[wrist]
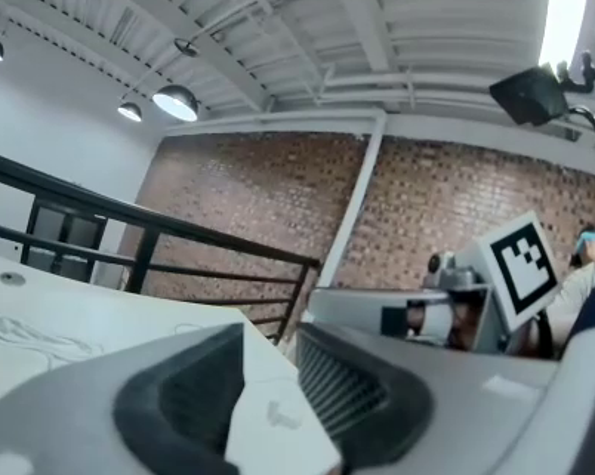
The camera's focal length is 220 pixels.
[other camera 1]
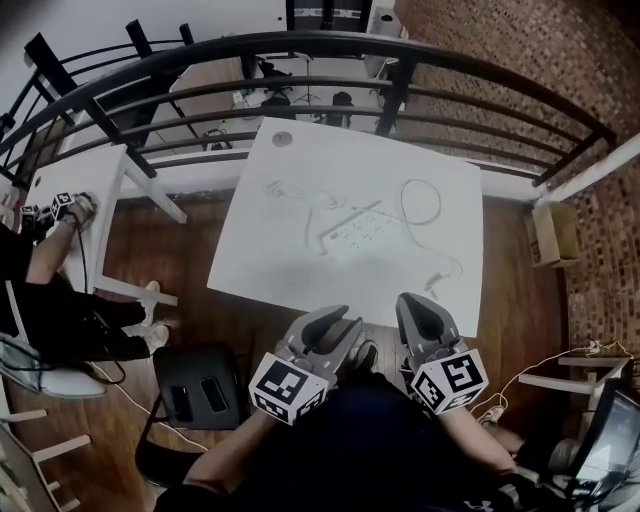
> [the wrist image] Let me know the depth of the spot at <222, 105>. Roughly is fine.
3.5m
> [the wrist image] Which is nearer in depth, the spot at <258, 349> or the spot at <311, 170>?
the spot at <258, 349>
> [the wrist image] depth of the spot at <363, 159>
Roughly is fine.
2.1m
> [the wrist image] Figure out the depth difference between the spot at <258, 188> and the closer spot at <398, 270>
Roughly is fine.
0.9m
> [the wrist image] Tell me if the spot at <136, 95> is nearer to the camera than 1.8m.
no
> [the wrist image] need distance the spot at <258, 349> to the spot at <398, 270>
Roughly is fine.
1.5m
